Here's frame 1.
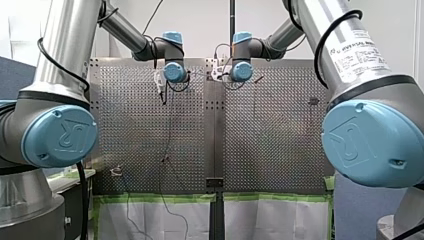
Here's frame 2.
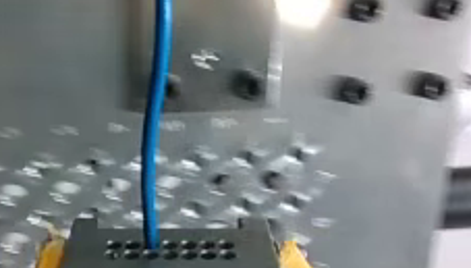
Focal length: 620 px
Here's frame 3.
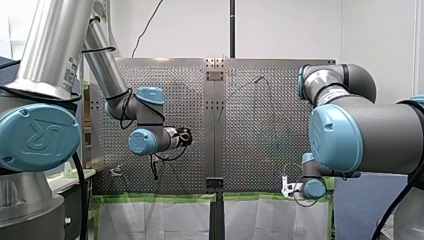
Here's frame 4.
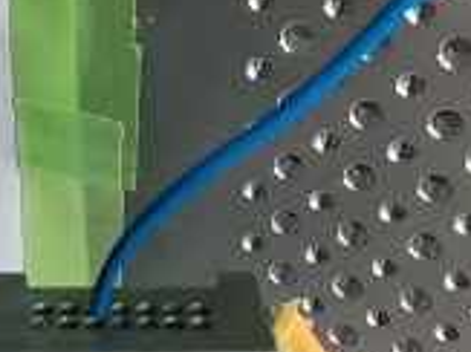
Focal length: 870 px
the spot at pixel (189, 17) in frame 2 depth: 0.220 m
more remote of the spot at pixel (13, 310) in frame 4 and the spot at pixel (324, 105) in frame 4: the spot at pixel (324, 105) in frame 4
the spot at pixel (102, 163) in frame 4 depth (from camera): 0.284 m
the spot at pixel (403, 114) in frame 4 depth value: 0.245 m
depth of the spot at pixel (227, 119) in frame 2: 0.237 m
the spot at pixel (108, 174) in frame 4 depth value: 0.285 m
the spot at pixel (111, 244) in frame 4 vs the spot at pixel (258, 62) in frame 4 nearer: the spot at pixel (258, 62) in frame 4
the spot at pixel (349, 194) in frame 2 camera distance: 0.257 m
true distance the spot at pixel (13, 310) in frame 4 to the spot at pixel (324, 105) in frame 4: 0.144 m
